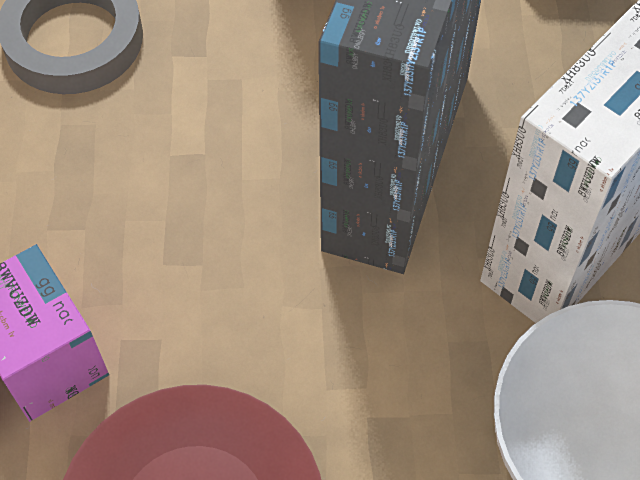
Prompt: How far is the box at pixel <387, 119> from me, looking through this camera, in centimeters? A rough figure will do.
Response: 67 cm

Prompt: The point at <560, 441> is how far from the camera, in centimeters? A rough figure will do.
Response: 76 cm

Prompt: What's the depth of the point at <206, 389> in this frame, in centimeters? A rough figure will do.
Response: 76 cm

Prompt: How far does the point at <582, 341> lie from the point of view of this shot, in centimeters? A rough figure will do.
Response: 76 cm

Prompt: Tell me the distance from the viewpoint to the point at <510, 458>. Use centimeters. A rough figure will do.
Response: 69 cm

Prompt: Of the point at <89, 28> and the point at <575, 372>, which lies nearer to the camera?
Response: the point at <575, 372>

